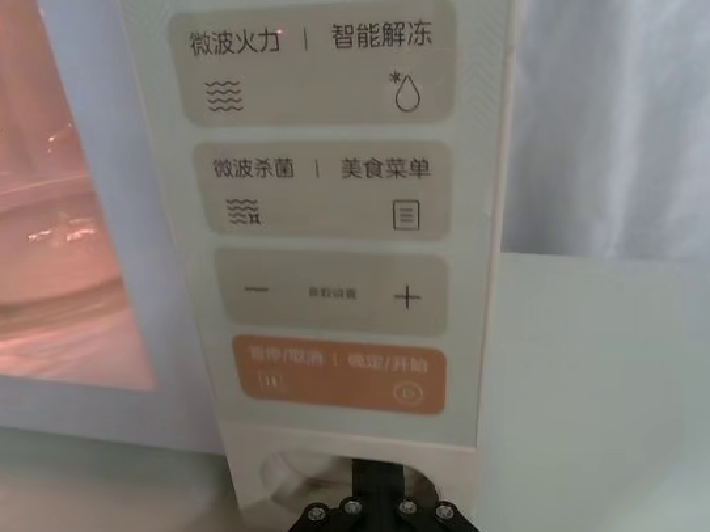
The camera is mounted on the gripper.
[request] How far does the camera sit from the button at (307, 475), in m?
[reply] 0.166 meters
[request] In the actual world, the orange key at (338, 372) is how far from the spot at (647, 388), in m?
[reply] 0.190 meters
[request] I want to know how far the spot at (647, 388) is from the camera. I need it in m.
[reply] 0.255 meters
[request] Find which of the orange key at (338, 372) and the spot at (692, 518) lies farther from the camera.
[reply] The spot at (692, 518)
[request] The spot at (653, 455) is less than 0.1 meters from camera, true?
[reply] No
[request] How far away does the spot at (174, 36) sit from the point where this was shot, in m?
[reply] 0.108 meters
